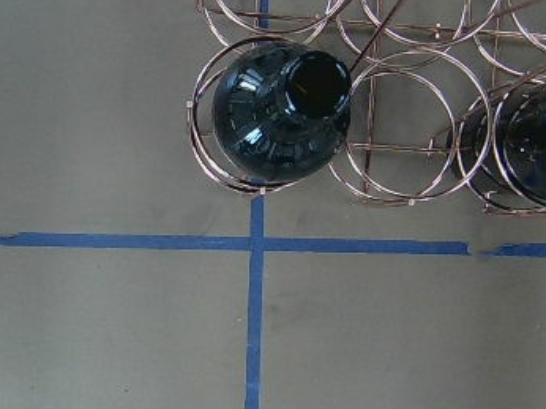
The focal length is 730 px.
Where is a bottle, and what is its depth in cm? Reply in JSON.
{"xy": [281, 100], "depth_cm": 28.1}
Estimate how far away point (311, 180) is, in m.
0.532
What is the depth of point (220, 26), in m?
0.532
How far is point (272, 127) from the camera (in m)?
0.330
